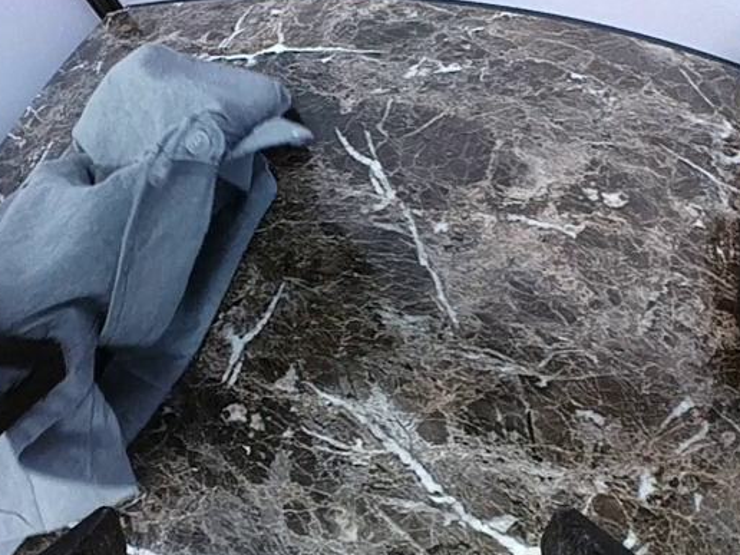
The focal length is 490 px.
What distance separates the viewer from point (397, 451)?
237mm

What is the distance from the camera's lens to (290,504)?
0.23 meters

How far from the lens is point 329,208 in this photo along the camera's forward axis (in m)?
0.31

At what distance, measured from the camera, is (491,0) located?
39.9cm

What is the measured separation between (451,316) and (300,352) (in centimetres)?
8.6

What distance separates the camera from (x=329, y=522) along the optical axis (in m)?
0.23

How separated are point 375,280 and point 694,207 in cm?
20.5

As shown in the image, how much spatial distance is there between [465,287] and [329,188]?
11.3 centimetres

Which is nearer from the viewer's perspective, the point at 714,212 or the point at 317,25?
the point at 714,212

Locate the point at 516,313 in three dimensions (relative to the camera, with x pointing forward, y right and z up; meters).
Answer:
(0.255, 0.079, -0.019)

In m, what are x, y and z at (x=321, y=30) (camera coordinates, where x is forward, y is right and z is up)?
(0.401, -0.040, 0.221)

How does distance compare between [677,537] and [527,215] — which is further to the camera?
[527,215]

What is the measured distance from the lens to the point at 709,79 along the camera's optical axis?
0.972 feet

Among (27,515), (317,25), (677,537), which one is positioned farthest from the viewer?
(317,25)

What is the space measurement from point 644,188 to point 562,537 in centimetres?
25.0

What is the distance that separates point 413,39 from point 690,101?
0.22 m

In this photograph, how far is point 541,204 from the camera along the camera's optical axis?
0.28 m

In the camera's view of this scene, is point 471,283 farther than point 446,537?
Yes

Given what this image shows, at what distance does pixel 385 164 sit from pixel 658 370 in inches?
8.21

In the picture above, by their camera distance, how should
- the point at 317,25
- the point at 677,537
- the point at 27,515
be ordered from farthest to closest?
the point at 317,25 → the point at 27,515 → the point at 677,537

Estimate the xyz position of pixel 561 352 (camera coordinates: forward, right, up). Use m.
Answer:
(0.241, 0.100, -0.038)

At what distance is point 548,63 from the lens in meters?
0.33

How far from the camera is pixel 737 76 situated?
29.2 cm
